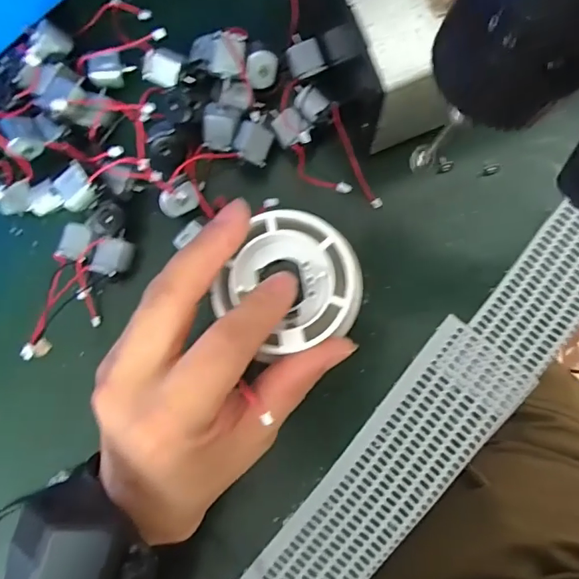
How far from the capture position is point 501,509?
0.301 m

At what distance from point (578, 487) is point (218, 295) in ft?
0.929

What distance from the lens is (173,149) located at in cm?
25.9

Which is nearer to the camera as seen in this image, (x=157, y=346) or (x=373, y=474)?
(x=157, y=346)

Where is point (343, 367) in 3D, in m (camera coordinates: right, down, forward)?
(0.038, 0.055, 0.341)

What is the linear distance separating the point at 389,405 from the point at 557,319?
0.099m

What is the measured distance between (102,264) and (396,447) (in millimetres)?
184

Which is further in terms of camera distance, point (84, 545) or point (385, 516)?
point (385, 516)

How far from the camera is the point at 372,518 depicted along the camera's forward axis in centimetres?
25.1

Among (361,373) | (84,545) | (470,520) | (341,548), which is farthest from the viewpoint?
(361,373)

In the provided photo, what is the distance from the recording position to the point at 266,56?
0.836ft

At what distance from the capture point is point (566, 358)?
867mm

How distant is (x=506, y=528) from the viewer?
290 mm

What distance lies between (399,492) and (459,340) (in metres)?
0.086

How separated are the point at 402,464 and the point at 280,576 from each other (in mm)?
87

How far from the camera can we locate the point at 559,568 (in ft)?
0.896

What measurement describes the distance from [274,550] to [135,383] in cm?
14.7

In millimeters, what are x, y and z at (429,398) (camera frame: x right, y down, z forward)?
(74, 58, 256)

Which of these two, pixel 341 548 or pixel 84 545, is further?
pixel 341 548

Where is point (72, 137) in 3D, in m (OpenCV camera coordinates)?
(-0.119, -0.083, 0.263)

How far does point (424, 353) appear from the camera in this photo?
25.8 centimetres

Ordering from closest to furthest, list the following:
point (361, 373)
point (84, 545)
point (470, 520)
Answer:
point (84, 545), point (470, 520), point (361, 373)

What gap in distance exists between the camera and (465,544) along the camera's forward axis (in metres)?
0.286
